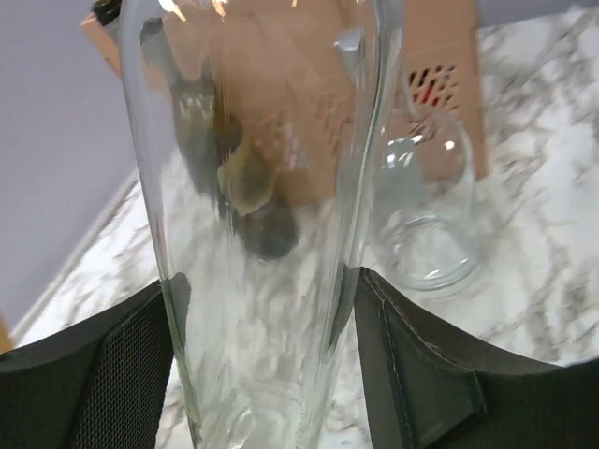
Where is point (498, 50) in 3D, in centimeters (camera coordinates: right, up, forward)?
(26.8, 23.6, 55.4)

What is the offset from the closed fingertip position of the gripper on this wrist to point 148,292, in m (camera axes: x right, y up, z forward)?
(-0.032, 0.001, -0.032)

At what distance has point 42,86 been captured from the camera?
60.5 centimetres

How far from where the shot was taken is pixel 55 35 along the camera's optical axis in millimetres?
619

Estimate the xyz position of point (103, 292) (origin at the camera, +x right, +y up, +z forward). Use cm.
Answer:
(-27.4, -9.5, 55.4)

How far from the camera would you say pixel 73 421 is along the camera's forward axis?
0.07 m

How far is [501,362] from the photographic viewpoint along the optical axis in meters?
0.07

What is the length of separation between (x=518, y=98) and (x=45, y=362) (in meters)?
0.54

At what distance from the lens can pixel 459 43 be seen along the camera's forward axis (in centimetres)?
32.7

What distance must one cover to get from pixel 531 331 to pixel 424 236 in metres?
0.12

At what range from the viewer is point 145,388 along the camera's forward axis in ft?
0.33

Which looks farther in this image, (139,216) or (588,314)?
(139,216)

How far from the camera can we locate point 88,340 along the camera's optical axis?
0.08 m

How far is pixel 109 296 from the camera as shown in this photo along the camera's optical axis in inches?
21.34

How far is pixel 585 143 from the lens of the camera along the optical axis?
0.41 m

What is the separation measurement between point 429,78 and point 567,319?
0.735 feet

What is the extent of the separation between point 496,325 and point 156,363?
0.30 meters

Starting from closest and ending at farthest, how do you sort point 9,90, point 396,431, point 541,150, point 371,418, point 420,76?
point 396,431
point 371,418
point 420,76
point 541,150
point 9,90

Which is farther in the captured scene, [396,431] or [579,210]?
[579,210]

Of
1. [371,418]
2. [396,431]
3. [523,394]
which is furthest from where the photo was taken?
[371,418]

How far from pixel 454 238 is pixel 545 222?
0.08 meters

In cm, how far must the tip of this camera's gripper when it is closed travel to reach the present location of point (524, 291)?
27.8

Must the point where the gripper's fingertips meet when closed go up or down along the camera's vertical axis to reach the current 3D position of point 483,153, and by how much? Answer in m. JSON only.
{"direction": "up", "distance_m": 0.091}

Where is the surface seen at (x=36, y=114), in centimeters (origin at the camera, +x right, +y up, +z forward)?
(-40.0, 16.7, 59.8)

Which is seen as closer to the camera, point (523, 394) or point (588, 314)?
point (523, 394)

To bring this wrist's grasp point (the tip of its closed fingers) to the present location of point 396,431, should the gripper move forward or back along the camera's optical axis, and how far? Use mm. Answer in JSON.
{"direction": "back", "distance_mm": 53}

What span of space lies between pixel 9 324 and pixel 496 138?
70.1 centimetres
